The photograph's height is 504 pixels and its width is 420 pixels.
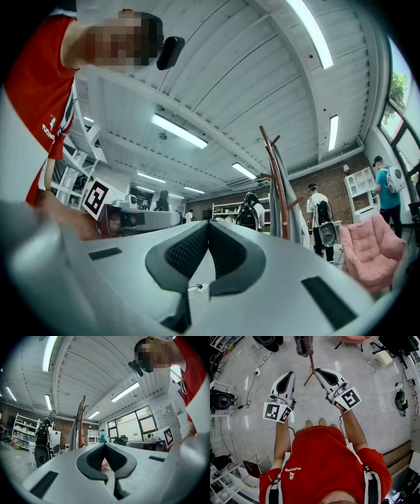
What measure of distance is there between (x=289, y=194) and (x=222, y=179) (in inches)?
144.88

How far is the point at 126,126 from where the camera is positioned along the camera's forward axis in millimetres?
1948

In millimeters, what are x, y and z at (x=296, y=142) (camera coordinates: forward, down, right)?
(2014, -652, 2208)

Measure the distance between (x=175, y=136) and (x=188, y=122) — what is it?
22.25 inches

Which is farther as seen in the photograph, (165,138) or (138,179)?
(138,179)

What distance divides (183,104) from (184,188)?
371.7 centimetres

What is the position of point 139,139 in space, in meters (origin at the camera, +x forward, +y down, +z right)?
(2.370, -0.787, -1.973)

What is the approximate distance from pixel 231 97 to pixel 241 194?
376.1 cm

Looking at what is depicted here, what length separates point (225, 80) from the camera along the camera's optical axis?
3.877 feet

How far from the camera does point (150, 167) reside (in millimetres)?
3591

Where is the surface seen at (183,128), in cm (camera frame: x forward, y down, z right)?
(167.0, -71.6, -48.0)

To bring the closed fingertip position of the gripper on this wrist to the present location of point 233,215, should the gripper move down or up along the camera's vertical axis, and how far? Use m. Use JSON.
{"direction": "down", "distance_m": 1.892}

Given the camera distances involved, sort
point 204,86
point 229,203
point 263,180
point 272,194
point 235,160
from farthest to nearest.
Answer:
point 229,203 → point 263,180 → point 235,160 → point 204,86 → point 272,194

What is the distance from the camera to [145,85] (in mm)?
1178

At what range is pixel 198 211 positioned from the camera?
456.9 cm

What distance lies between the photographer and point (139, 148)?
2591 millimetres

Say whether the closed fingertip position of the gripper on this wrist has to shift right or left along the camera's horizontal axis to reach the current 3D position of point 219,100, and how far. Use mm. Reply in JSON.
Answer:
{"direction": "right", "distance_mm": 162}

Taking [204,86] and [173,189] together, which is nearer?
[204,86]

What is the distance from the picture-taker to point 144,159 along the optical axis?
10.262 ft

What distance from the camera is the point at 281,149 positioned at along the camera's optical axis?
2320 mm

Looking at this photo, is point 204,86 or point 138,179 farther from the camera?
point 138,179

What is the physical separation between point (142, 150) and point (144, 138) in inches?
20.95

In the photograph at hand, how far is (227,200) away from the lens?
433.1 cm

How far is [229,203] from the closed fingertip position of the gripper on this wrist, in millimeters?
4453

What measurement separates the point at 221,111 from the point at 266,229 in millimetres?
3623

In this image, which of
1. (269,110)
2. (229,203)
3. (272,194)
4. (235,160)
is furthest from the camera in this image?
(229,203)

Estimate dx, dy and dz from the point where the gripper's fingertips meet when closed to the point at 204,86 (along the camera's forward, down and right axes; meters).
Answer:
(1.179, -1.317, -0.084)
